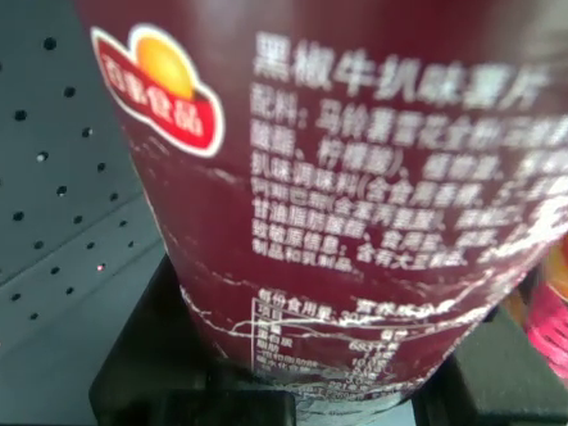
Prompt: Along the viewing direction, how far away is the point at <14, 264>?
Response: 219 millimeters

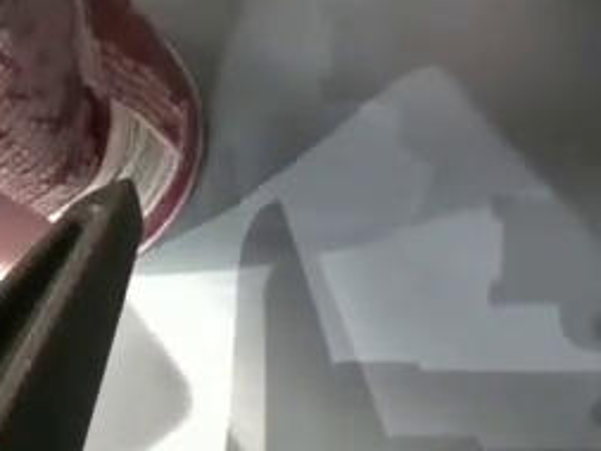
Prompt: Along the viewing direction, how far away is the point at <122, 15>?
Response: 160 millimeters

